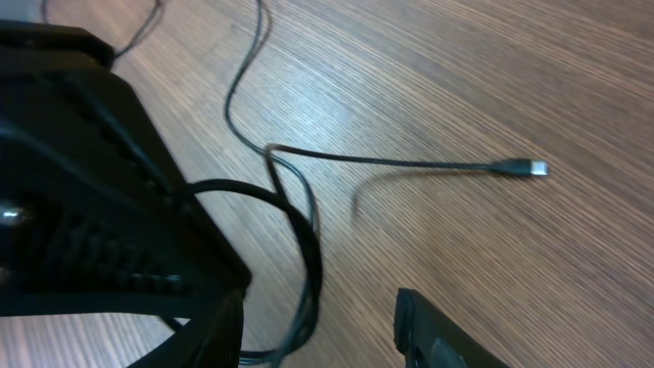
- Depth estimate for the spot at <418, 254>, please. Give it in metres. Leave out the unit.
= 0.199
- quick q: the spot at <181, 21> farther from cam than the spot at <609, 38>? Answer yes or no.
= Yes.
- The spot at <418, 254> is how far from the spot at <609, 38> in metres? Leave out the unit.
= 0.183
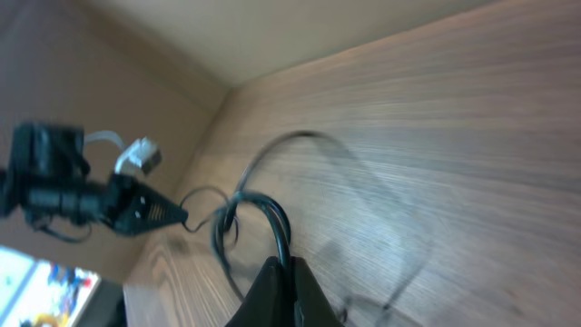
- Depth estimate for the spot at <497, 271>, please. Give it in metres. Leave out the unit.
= 0.233
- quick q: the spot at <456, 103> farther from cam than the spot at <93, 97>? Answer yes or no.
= No.
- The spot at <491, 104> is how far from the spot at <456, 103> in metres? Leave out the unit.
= 0.039
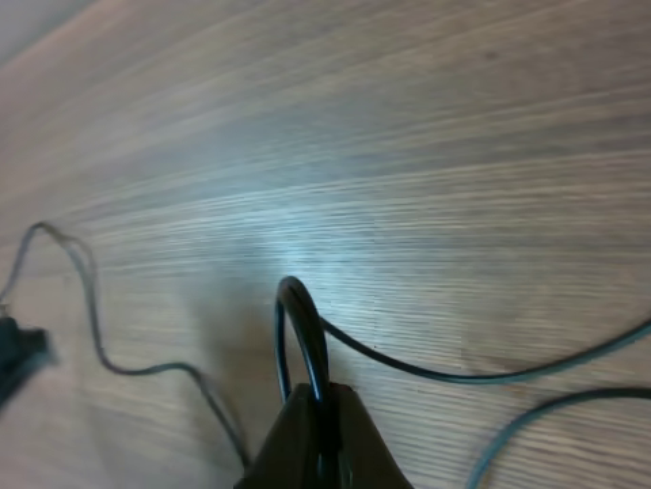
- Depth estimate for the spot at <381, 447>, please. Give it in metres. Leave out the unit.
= 0.066
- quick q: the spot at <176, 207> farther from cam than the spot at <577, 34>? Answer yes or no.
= Yes.
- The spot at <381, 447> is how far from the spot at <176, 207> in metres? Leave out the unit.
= 0.289
